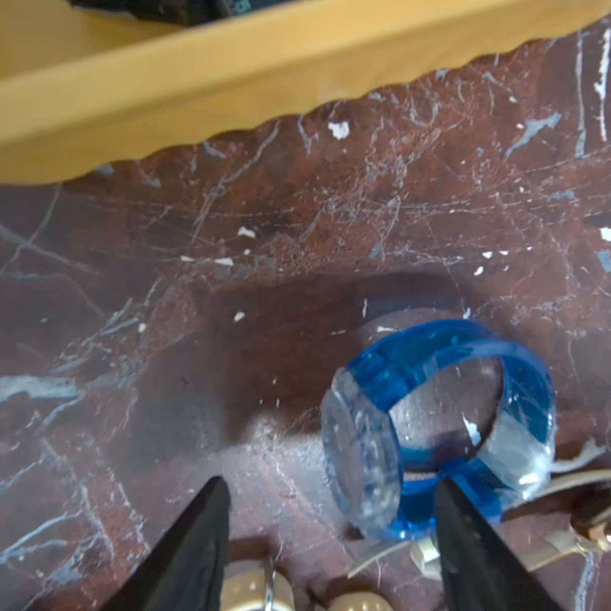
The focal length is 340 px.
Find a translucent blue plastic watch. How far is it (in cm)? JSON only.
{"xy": [386, 505], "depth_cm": 9.4}
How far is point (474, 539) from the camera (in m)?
0.070
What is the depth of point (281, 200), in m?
0.109
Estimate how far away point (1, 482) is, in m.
0.113
